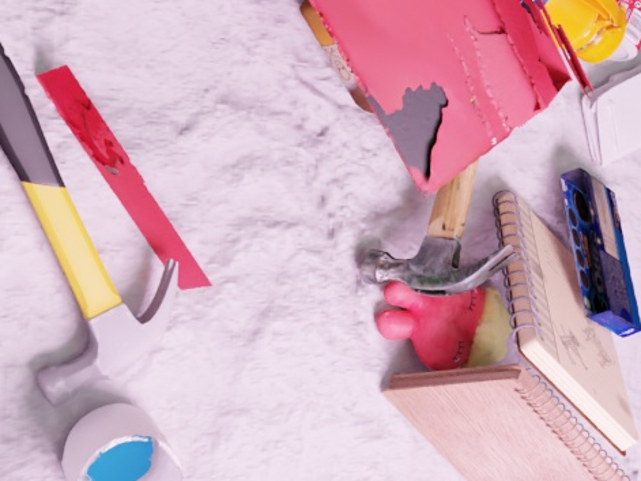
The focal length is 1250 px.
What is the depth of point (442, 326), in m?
1.107
